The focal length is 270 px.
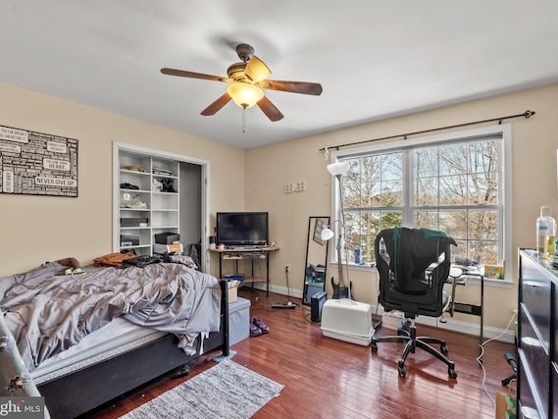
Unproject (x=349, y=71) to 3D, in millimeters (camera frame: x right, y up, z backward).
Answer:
(606, 1179, -2288)

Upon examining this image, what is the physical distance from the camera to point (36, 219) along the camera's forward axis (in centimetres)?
279

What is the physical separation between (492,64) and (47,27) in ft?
10.7

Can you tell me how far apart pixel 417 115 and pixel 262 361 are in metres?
3.12

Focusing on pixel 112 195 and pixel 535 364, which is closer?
pixel 535 364

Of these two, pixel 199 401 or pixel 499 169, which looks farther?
pixel 499 169

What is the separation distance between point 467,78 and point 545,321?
219 cm

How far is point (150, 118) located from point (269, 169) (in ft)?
6.23

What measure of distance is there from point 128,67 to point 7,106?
1.32 m

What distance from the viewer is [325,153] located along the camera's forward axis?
394 centimetres

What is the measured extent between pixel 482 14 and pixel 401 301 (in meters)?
2.09

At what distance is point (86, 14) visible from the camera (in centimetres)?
172

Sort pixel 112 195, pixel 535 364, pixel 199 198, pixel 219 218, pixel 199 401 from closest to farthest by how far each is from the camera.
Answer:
pixel 535 364
pixel 199 401
pixel 112 195
pixel 219 218
pixel 199 198

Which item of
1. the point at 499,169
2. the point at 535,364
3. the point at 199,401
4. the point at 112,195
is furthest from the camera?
the point at 112,195

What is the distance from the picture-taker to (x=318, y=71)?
90.5 inches

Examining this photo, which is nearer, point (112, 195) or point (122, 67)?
point (122, 67)

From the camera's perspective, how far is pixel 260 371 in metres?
2.21

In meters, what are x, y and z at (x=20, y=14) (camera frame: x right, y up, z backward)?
(-1.59, 1.20, -1.74)

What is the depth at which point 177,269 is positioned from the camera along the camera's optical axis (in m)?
2.47

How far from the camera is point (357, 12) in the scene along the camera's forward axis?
1.63 meters

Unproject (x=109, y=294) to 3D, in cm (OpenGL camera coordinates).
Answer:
(-114, -58, -188)

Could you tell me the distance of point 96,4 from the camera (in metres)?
1.64

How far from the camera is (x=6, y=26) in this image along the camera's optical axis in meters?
1.85
